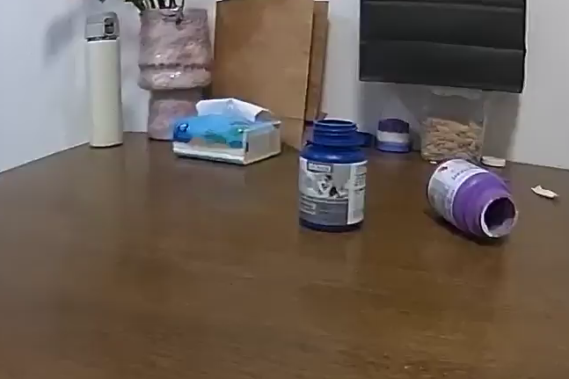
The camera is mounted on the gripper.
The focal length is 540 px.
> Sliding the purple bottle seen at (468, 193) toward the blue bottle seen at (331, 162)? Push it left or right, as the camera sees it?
left
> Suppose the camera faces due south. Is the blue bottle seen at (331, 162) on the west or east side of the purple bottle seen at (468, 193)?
east
